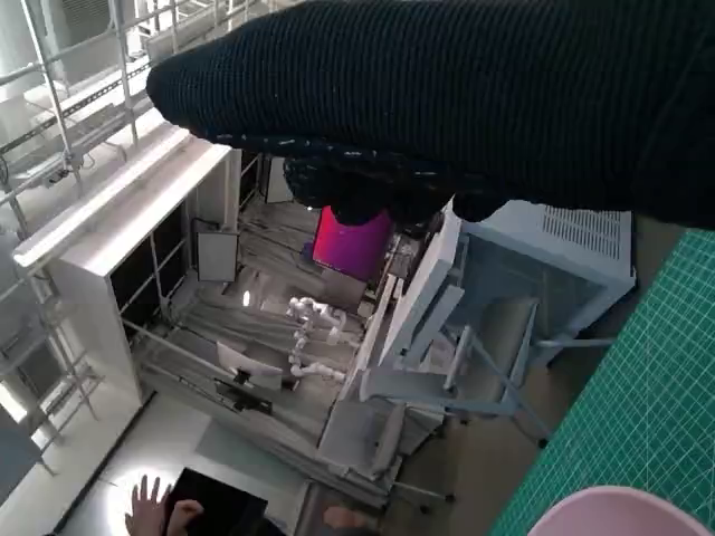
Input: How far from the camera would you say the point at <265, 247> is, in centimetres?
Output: 561.3 centimetres
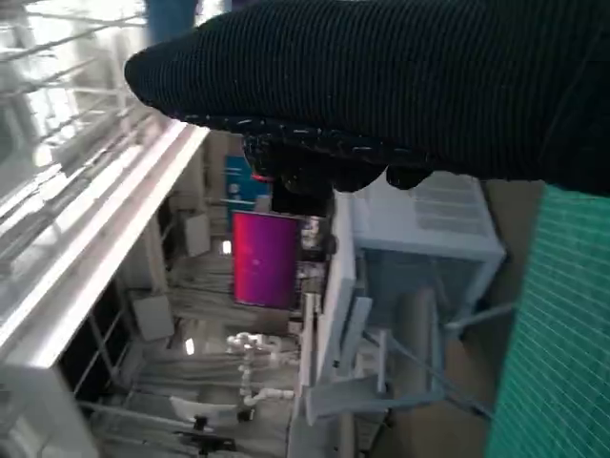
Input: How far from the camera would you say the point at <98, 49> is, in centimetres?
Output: 379.7 centimetres
